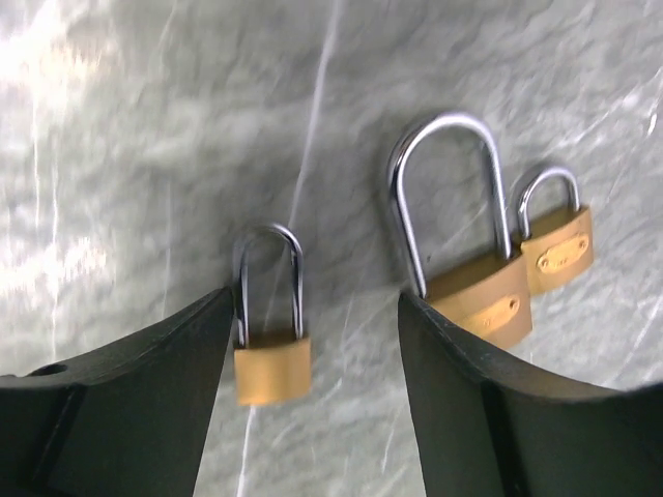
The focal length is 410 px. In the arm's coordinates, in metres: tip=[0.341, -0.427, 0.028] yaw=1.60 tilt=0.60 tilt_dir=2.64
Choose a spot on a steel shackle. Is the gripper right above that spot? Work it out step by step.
Steel shackle: at (448, 119)
Going straight down, the gripper lands at: (304, 284)
Gap right in the picture ≈ 0.051 m
Gap up in the picture ≈ 0.063 m
Picture right, in the arm's axes = (cos(yaw), sin(yaw)) = (cos(1.60), sin(1.60)) = (-0.029, 1.000)
Picture up, in the arm's axes = (-sin(yaw), cos(yaw)) = (-1.000, -0.029)
Move = gap right * picture right + gap up * picture up = 0.051 * (-0.029, 1.000) + 0.063 * (-1.000, -0.029) = (-0.064, 0.049) m
New position = tip + move = (0.341, -0.427) + (-0.064, 0.049) = (0.277, -0.378) m
Length of the move = sqrt((-0.064)^2 + 0.049^2) = 0.081 m
Lined up (within 0.02 m)? 0.081 >= 0.02, so no
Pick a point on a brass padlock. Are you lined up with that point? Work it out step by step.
Brass padlock: at (482, 295)
Going straight down, the gripper lands at: (304, 284)
Gap right in the picture ≈ 0.072 m
Gap up in the picture ≈ -0.008 m
Picture right, in the arm's axes = (cos(yaw), sin(yaw)) = (cos(1.60), sin(1.60)) = (-0.029, 1.000)
Picture up, in the arm's axes = (-sin(yaw), cos(yaw)) = (-1.000, -0.029)
Move = gap right * picture right + gap up * picture up = 0.072 * (-0.029, 1.000) + (-0.008) * (-1.000, -0.029) = (0.006, 0.072) m
New position = tip + move = (0.341, -0.427) + (0.006, 0.072) = (0.347, -0.355) m
Length of the move = sqrt(0.006^2 + 0.072^2) = 0.072 m
Lined up (within 0.02 m)? 0.072 >= 0.02, so no
